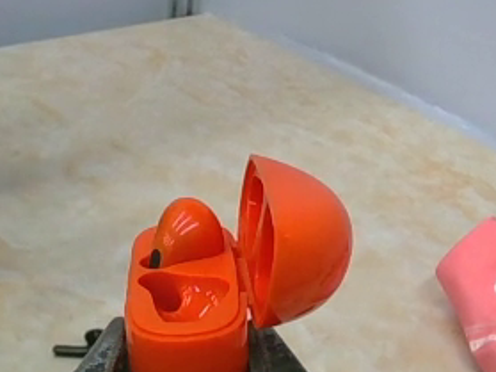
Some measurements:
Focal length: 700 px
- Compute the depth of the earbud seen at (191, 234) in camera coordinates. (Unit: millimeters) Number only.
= 134
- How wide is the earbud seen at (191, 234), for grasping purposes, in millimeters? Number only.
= 13
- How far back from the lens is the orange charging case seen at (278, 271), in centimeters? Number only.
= 10.8
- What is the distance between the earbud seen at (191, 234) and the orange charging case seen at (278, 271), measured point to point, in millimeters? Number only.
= 30
